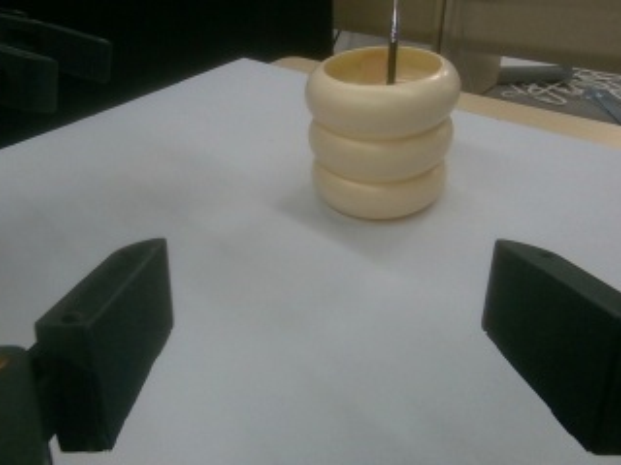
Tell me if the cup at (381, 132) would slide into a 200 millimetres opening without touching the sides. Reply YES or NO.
YES
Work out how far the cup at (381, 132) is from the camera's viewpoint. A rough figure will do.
The camera sees the cup at (381, 132) at a depth of 0.26 metres.
